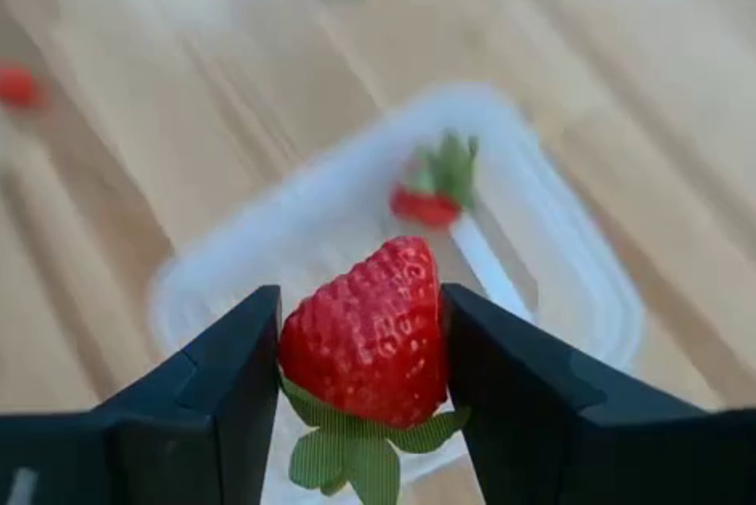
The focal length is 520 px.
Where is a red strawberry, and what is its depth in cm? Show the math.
Position in the image: (362, 347)
Edges: (353, 268), (369, 418)
Span in pixels = √((369 − 353)² + (418 − 268)²) = 151 px
True span ≈ 2.7 cm
Depth = focal length × true span ÷ span in pixels = 520 × 2.7 ÷ 151 = 9.3 cm
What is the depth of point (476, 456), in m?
0.09
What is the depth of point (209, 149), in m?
0.28
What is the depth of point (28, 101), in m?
0.31
